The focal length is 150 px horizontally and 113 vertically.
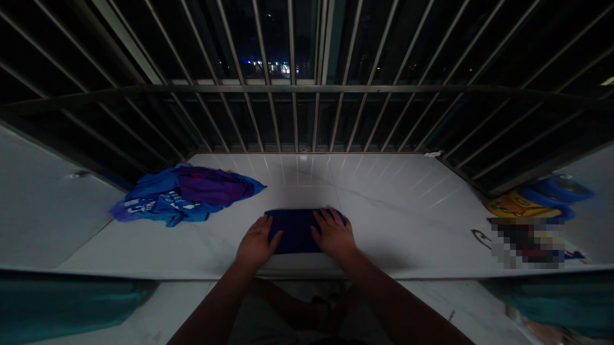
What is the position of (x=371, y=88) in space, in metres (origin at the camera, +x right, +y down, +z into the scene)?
(0.258, -0.448, 0.595)

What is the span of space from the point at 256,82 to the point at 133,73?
0.43 m

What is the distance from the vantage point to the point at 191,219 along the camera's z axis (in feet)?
1.81

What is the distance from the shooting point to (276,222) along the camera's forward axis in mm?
532

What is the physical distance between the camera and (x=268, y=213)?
56.5cm

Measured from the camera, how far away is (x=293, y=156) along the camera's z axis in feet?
3.13

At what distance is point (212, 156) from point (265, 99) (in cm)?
58.4

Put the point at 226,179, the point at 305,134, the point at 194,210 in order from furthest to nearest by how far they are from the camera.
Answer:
1. the point at 305,134
2. the point at 226,179
3. the point at 194,210

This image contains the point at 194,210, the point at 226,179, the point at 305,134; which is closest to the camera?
the point at 194,210

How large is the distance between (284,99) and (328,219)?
29.12 inches

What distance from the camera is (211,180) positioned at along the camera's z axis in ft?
1.95

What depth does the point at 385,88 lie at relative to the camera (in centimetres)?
59.8

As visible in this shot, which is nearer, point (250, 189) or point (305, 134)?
point (250, 189)

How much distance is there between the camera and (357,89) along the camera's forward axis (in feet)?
1.95

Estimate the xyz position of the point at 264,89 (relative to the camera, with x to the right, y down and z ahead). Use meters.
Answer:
(-0.172, -0.440, 0.587)

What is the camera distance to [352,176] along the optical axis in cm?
105.7

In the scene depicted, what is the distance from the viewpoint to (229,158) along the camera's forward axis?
0.97 meters

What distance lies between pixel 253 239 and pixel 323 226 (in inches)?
8.37

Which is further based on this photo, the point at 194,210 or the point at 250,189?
the point at 250,189

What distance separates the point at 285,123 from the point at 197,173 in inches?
22.45

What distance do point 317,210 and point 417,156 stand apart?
791 mm

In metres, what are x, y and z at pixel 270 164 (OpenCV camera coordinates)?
(-0.245, -0.069, 1.014)
